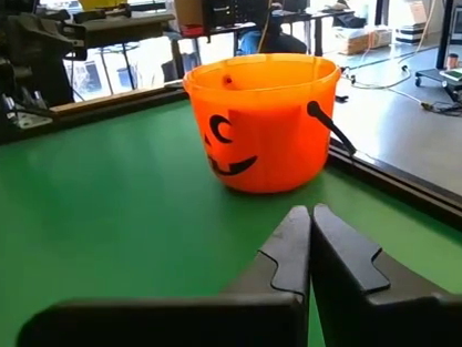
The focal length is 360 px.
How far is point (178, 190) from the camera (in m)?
0.450
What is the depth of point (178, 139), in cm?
59.7
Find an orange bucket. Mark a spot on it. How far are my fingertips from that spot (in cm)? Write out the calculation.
Where the fingertips would meet: pixel (312, 220), depth: about 10.9 cm
Orange bucket: pixel (255, 92), depth: about 33.9 cm
Forward = object depth - fingertip depth = 33.9 - 10.9 = 23.0 cm
Right of the fingertips: about -3.1 cm
Down from the fingertips: about -8.1 cm
Total distance = sqrt(forward^2 + right^2 + down^2) = sqrt(23.0^2 + (-3.1)^2 + (-8.1)^2) = 24.6 cm
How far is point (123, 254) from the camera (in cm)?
34.7
